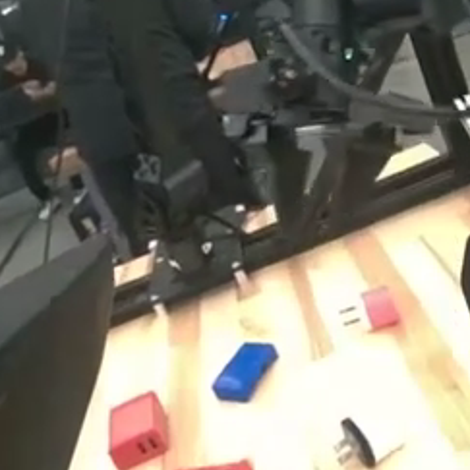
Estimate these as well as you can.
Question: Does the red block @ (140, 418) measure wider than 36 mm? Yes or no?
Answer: yes

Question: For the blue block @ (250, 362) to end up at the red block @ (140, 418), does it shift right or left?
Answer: left

